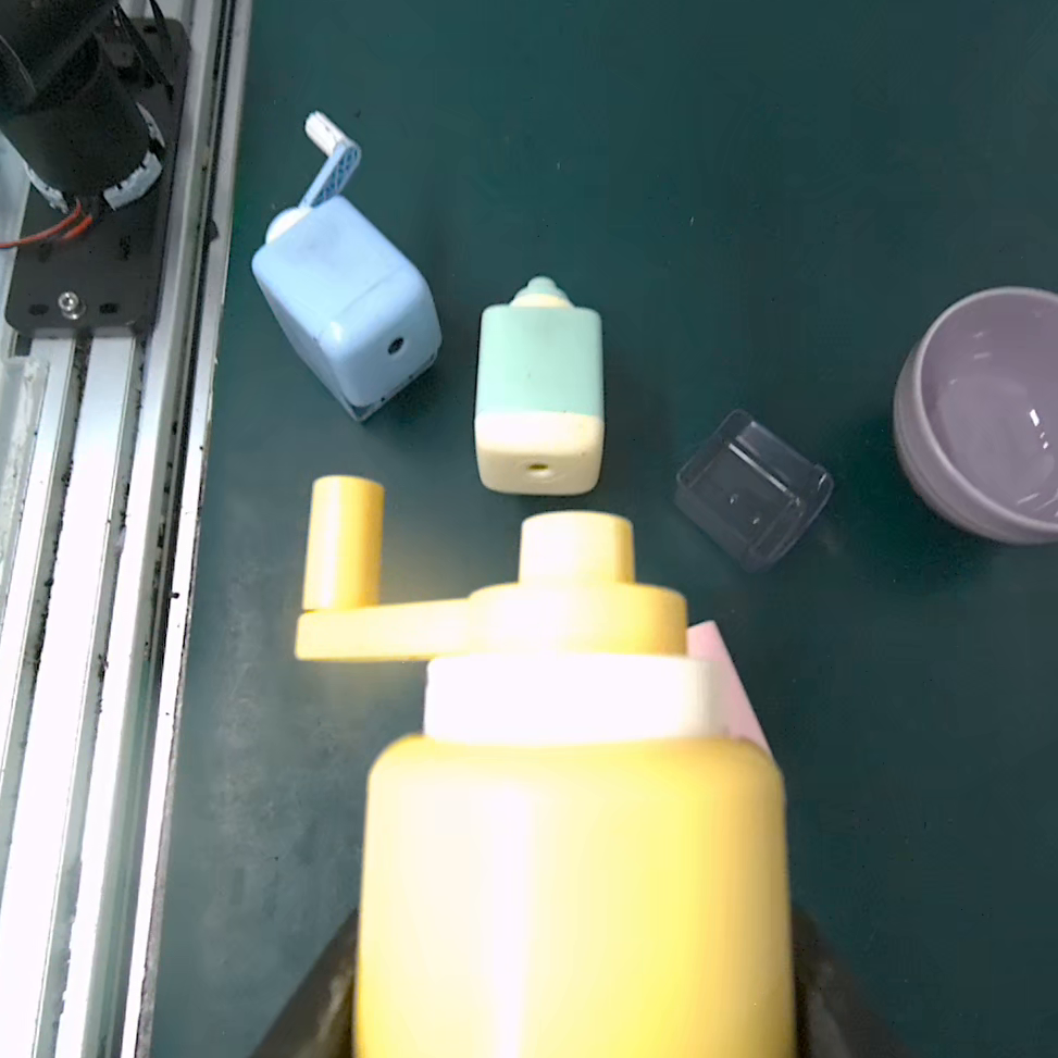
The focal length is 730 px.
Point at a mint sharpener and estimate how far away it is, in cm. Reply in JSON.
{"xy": [537, 394], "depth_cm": 30.6}
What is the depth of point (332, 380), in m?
0.338
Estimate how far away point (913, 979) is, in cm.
32.0
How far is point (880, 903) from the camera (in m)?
0.329
